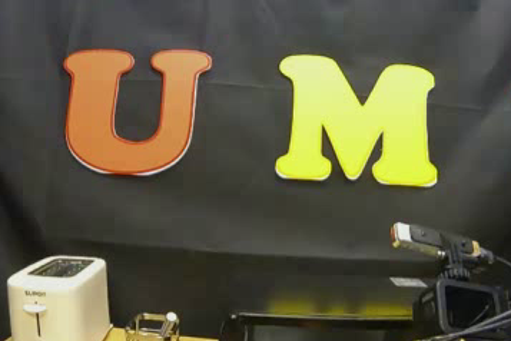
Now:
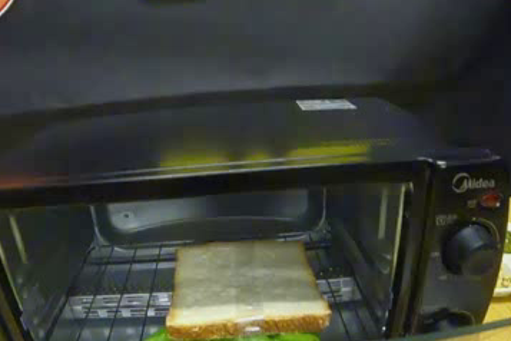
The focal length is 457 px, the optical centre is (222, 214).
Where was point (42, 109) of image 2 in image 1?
[191, 246]
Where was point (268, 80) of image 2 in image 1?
[356, 253]
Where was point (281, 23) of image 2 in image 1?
[372, 211]
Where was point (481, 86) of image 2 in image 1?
[505, 260]
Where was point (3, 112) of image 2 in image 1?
[158, 242]
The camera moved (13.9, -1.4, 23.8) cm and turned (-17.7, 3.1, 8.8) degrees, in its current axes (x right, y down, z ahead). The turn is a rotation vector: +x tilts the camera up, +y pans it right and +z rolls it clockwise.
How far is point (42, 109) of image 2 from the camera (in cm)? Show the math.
Match in image 1: (191, 246)
Lens distortion: too large to triangulate
Depth by eye ≈ 59.1 cm
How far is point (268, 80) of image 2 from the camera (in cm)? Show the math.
Match in image 1: (356, 253)
Lens distortion: too large to triangulate
Depth by eye ≈ 58.8 cm
